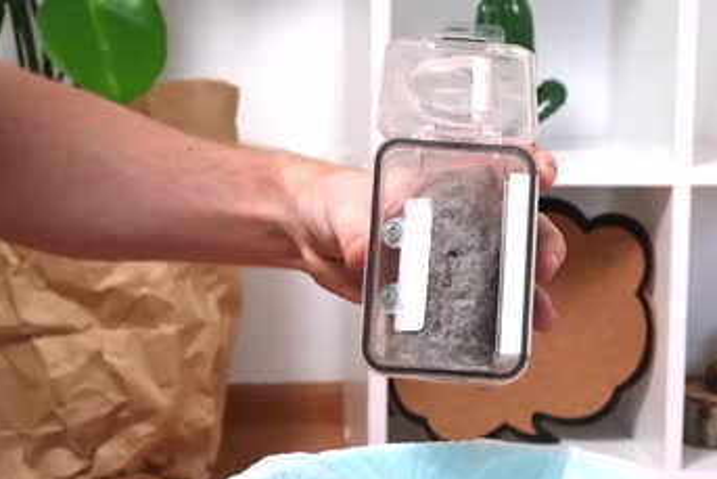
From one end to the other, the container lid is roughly 0.10 metres.
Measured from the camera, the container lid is 1.66 metres away.
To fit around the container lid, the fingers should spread 0.07 metres.
